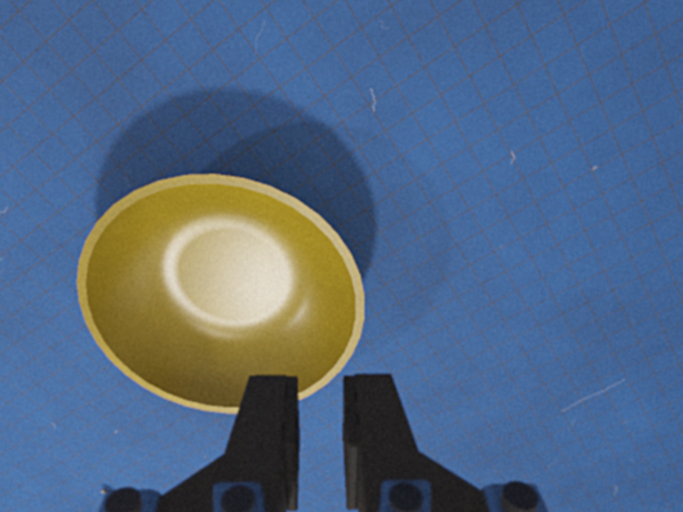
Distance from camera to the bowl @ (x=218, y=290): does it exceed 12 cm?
yes

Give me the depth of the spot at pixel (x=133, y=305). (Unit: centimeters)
20.5 cm

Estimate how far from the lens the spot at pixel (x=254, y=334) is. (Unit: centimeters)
22.3 cm

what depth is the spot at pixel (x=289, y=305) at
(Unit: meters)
0.217 m

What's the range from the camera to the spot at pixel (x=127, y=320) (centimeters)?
20.4 cm

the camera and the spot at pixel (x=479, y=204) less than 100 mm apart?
no

